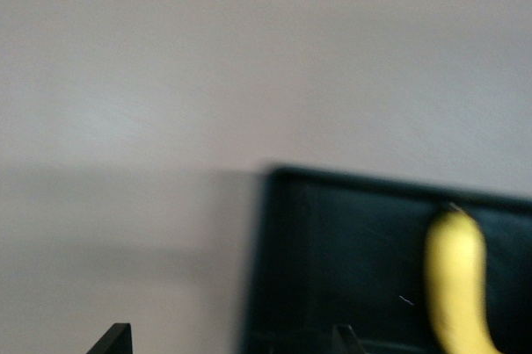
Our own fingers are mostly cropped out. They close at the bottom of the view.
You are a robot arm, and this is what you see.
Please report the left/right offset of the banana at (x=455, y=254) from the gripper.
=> right 183 millimeters
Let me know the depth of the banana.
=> approx. 290 millimeters
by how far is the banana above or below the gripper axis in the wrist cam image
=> up 17 millimeters
